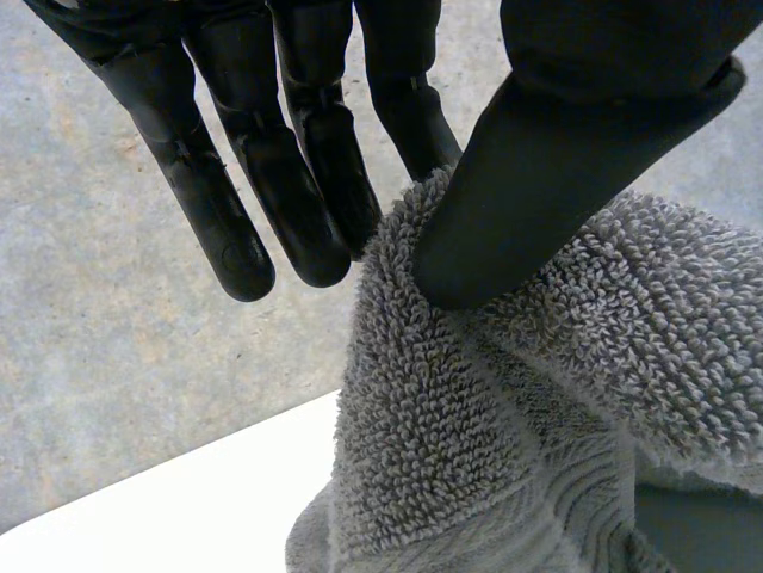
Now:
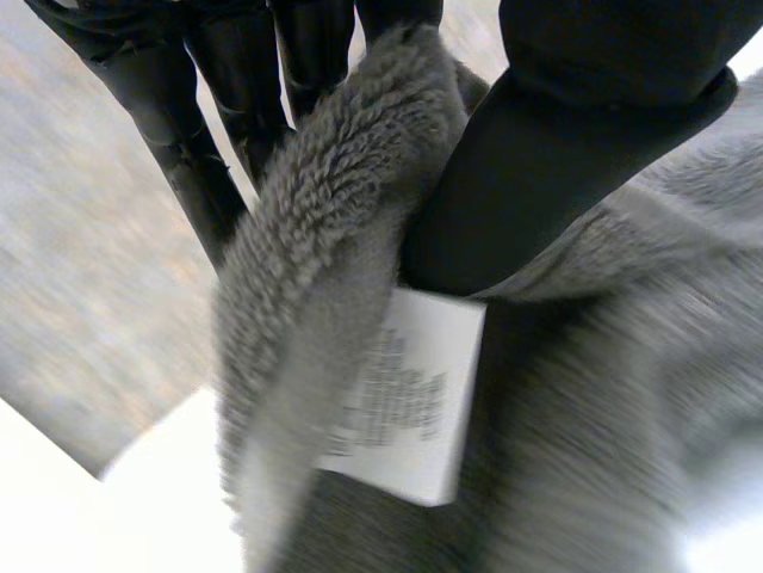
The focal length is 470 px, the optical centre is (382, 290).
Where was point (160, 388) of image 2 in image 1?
[84, 464]
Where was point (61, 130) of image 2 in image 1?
[92, 196]
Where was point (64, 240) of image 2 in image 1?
[52, 293]
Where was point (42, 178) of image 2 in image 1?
[56, 232]
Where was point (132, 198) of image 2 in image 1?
[133, 272]
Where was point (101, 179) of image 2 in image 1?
[111, 248]
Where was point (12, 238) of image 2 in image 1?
[2, 277]
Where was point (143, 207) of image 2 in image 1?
[140, 283]
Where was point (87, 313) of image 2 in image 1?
[43, 368]
